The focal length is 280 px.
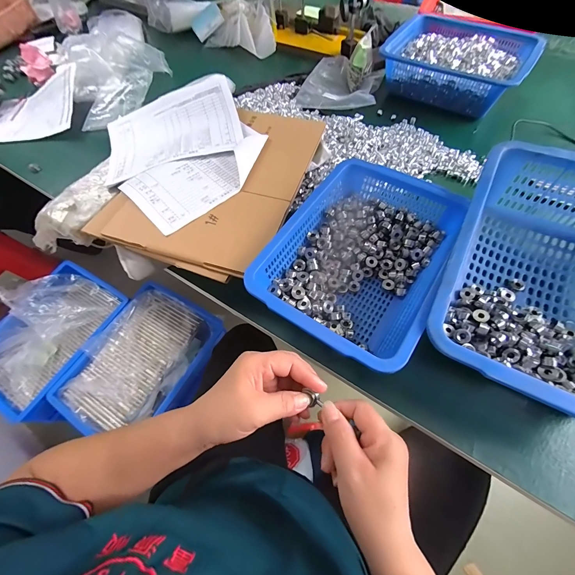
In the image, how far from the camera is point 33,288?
2.739ft

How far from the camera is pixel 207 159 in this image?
0.545m

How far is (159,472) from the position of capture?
0.269 m

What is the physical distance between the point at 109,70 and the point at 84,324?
69.9 centimetres

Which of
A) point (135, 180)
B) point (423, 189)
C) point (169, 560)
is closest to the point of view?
point (169, 560)

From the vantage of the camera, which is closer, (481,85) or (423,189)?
(423,189)

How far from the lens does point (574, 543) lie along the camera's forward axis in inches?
35.30

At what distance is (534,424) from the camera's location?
0.359 meters

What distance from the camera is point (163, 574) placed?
0.187 m

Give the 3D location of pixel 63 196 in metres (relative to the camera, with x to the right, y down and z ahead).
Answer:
(-0.446, -0.182, 0.559)

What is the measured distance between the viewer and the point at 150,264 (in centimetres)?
48.3

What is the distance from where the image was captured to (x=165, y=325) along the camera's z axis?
0.801 m

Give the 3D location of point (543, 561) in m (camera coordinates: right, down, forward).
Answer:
(0.845, 0.904, 0.929)

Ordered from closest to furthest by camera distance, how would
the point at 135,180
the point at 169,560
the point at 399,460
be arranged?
the point at 169,560 → the point at 399,460 → the point at 135,180

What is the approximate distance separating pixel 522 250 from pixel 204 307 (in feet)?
2.584

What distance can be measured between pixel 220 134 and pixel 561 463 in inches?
28.77

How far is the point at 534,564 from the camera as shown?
943 millimetres

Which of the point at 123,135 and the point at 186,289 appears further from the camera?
the point at 186,289

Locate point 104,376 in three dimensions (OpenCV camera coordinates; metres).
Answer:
(-0.502, 0.243, 0.770)

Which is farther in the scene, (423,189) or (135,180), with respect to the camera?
(135,180)

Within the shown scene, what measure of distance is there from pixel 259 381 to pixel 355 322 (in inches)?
8.76

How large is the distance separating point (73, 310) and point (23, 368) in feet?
0.617

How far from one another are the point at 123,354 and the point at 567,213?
3.331ft
